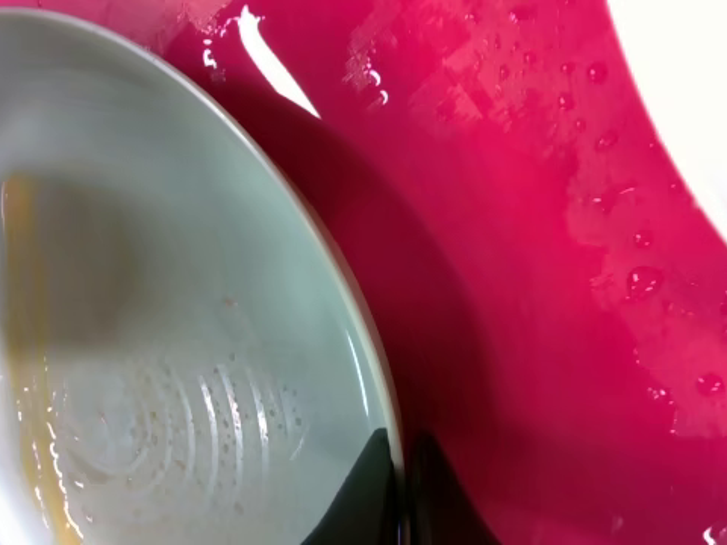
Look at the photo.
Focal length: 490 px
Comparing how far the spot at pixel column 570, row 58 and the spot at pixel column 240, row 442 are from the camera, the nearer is the spot at pixel column 570, row 58.
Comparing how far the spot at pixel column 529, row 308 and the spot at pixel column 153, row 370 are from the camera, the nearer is the spot at pixel column 529, row 308.
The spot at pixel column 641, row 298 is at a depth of seventy-nine millimetres.
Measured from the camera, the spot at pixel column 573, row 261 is eighty-three millimetres away.
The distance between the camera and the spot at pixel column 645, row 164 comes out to seventy-six millimetres.
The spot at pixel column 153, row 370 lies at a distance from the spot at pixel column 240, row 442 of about thirty millimetres.
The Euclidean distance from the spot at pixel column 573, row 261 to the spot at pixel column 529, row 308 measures eleven millimetres.
